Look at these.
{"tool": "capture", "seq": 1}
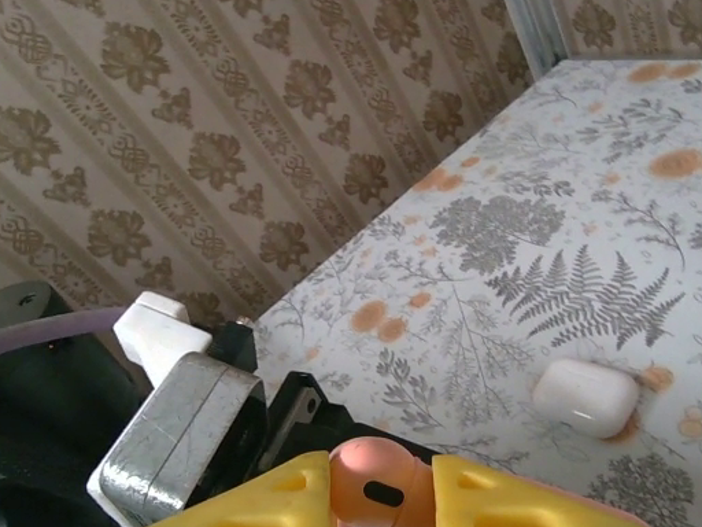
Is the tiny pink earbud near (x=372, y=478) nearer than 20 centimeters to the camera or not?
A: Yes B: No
A
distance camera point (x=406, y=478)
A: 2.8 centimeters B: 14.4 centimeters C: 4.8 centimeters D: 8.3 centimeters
D
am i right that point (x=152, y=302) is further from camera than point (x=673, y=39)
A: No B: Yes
A
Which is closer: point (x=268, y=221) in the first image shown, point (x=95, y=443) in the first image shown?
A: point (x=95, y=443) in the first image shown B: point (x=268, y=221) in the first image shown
A
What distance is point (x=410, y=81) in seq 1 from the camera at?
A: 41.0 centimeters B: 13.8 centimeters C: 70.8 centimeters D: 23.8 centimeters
C
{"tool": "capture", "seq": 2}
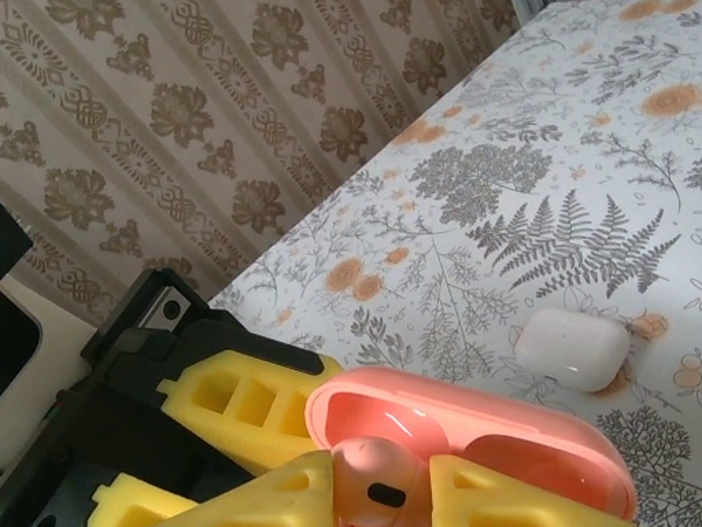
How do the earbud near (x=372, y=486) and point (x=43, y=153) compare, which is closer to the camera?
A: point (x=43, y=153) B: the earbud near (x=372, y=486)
B
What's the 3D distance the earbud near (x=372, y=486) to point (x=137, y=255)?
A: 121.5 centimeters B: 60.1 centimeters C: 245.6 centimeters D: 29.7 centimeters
B
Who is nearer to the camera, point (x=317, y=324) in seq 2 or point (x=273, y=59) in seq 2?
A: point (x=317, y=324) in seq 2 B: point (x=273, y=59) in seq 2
A
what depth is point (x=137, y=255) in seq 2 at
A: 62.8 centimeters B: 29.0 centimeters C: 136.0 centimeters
A
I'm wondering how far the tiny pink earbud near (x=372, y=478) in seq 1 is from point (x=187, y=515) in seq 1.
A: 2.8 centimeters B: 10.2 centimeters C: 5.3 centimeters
A
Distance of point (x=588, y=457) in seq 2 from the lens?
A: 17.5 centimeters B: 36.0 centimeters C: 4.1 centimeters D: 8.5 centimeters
D
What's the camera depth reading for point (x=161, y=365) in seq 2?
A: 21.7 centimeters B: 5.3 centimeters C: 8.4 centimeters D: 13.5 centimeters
D
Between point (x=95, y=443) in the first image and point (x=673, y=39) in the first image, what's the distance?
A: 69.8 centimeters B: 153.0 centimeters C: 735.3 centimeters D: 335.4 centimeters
A
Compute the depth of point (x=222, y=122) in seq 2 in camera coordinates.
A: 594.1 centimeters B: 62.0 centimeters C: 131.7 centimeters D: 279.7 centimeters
B
